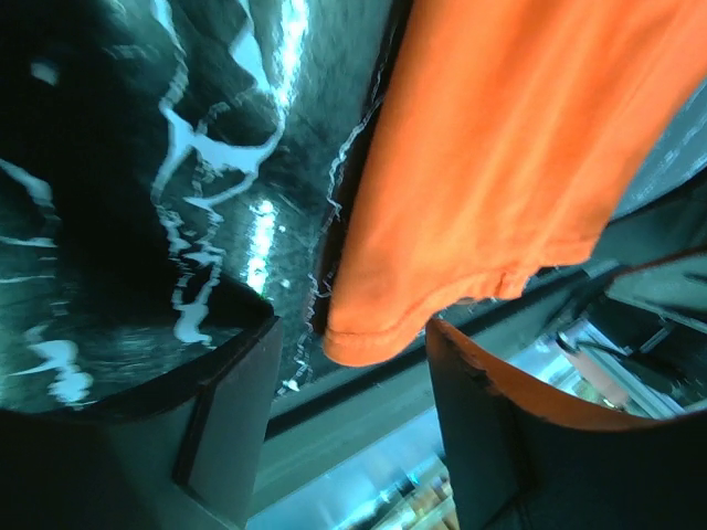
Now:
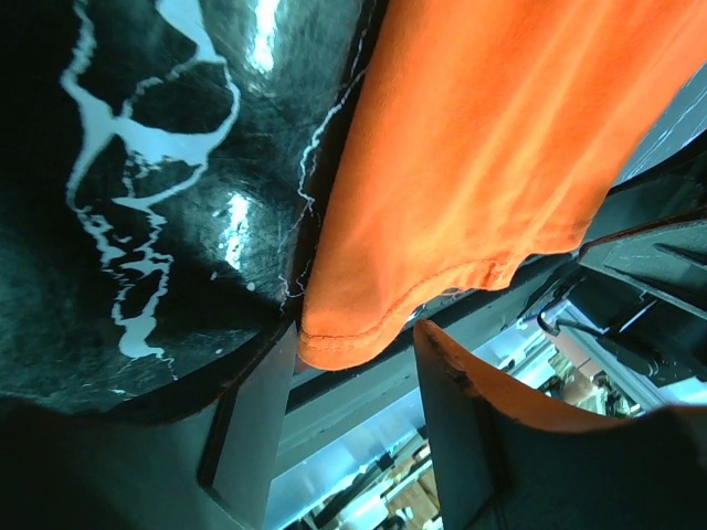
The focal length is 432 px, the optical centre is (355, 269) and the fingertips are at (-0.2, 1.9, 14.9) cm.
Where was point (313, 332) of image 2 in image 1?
[338, 329]
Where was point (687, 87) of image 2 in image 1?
[688, 110]
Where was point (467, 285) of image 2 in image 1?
[481, 294]
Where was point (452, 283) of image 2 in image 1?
[466, 291]
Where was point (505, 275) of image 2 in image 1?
[516, 284]
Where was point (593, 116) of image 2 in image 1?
[587, 135]
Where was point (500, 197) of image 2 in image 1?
[507, 209]
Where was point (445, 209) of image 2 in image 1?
[457, 219]
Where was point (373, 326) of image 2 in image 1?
[393, 325]
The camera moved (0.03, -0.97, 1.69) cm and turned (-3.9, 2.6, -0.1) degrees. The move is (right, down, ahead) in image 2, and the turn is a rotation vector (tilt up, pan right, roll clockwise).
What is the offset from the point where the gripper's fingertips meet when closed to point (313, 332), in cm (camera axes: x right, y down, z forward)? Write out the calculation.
In image 1: (338, 329)
Lens distortion: small
Corrected for the turn = (338, 329) rotated by (3.9, -2.6, 0.1) degrees = (318, 299)
Parallax in y = 299 - 332 = -33 px
Pixels from centre = 299 - 269 = 30 px
Depth = (focal length · move down - pixels from centre · move ahead) / parallax = (432 · (-0.97) - 30 · 1.69) / (-33) = (-419.04 - 50.7) / (-33) = -469.74 / (-33) = 14.2 cm
Right of the camera = (x - centre x) · depth / focal length = (313 - 355) · 14.2 / 432 = -1.4 cm
Down from the camera = (y - centre y) · depth / focal length = (332 - 269) · 14.2 / 432 = 2.1 cm
From the fingertips = (right, down, depth) - fingertips = (-1.4, 2.1, 14.2) - (-0.2, 1.9, 14.9) = (-1.2, 0.2, -0.7) cm
Between the fingers? yes
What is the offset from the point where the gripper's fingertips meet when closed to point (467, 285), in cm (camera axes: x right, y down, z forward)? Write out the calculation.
In image 1: (481, 294)
Lens distortion: small
Corrected for the turn = (481, 294) rotated by (3.9, -2.6, 0.1) degrees = (460, 265)
Parallax in y = 265 - 285 = -20 px
Pixels from centre = 265 - 269 = -4 px
Depth = (focal length · move down - pixels from centre · move ahead) / parallax = (432 · (-0.97) - (-4) · 1.69) / (-20) = (-419.04 - (-6.76)) / (-20) = -412.28 / (-20) = 20.6 cm
Right of the camera = (x - centre x) · depth / focal length = (467 - 355) · 20.6 / 432 = 5.3 cm
Down from the camera = (y - centre y) · depth / focal length = (285 - 269) · 20.6 / 432 = 0.8 cm
From the fingertips = (right, down, depth) - fingertips = (5.3, 0.8, 20.6) - (-0.2, 1.9, 14.9) = (5.5, -1.1, 5.7) cm
Between the fingers? no
